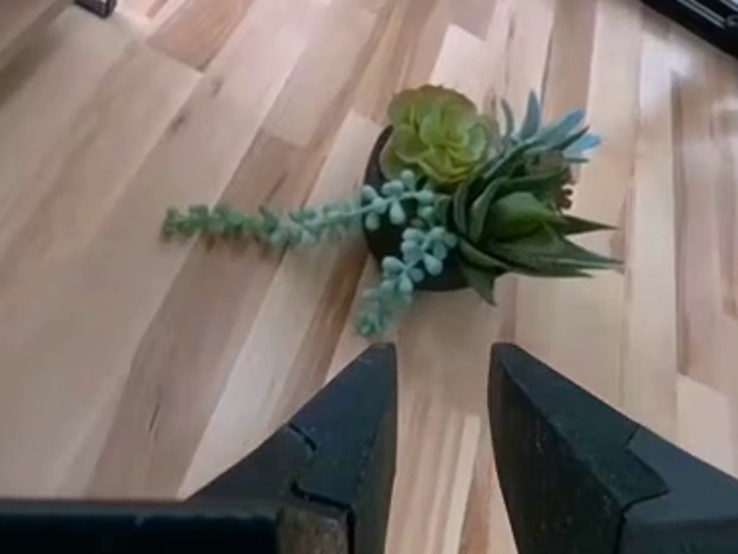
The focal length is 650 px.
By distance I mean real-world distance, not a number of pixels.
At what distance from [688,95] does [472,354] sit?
410mm

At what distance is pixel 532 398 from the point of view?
8.4cm

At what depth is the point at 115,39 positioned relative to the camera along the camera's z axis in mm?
378

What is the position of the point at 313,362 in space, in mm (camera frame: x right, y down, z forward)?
(-27, 43, 329)

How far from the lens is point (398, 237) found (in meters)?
0.330

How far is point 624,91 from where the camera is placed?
0.566m

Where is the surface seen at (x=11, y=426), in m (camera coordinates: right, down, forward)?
(-0.144, 0.060, 0.266)

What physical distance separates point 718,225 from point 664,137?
0.300 feet

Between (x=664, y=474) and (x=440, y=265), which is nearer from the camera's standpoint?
(x=664, y=474)

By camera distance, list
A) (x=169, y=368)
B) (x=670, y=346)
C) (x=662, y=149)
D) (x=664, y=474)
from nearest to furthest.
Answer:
(x=664, y=474), (x=169, y=368), (x=670, y=346), (x=662, y=149)

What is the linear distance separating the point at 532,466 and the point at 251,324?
0.255 m

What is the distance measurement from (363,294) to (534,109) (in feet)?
0.445

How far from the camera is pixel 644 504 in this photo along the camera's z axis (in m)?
0.059

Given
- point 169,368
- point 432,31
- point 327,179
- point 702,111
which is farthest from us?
point 702,111

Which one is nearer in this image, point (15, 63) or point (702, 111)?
point (15, 63)

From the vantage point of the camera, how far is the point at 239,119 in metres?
0.385

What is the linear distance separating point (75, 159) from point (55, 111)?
0.032m

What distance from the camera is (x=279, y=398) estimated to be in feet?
1.031

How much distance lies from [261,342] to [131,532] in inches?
11.49

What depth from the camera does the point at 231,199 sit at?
357 mm

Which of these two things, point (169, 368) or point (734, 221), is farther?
point (734, 221)

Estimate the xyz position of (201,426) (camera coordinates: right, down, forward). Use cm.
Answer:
(-7.4, 6.6, 29.4)

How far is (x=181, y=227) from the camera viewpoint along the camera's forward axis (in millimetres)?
334
